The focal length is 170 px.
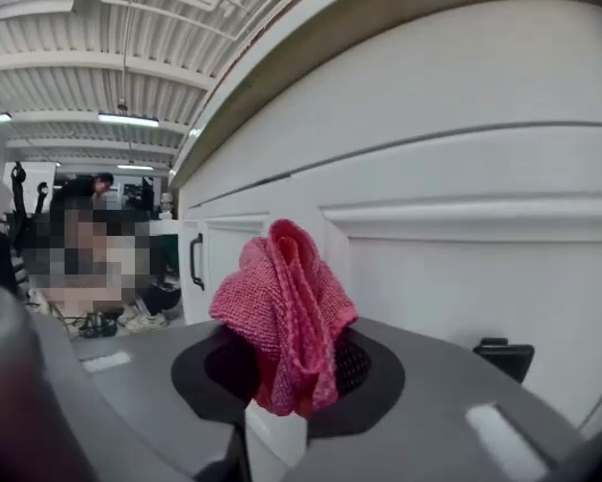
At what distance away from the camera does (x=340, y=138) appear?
0.102 metres

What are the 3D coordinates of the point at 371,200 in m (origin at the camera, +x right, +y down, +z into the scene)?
(0.041, -0.023, 0.093)

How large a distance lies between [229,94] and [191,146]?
16.7 centimetres

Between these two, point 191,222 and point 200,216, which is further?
point 191,222

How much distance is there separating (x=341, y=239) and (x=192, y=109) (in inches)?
146.15

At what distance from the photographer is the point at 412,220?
0.263 ft

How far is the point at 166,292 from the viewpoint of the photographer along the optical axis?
82.7 cm

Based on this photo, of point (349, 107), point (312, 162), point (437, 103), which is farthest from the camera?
point (312, 162)

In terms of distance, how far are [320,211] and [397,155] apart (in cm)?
6.1

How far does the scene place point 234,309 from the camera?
0.074 m

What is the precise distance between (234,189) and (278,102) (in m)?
0.124

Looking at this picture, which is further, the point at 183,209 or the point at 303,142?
the point at 183,209

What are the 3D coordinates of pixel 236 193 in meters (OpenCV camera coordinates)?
(-0.087, -0.063, 0.216)

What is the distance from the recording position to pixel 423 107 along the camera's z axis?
0.211ft

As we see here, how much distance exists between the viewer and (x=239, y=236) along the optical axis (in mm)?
216

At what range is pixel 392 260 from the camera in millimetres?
91

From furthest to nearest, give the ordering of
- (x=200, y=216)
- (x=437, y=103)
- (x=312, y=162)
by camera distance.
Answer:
(x=200, y=216), (x=312, y=162), (x=437, y=103)

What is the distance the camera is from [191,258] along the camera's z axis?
34.2 cm

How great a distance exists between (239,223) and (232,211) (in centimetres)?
2.5

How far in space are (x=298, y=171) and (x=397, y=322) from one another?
0.130 metres

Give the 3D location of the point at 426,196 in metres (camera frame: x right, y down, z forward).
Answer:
(0.063, -0.021, 0.073)

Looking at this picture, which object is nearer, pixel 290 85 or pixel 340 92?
pixel 340 92

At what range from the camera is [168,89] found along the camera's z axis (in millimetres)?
1628
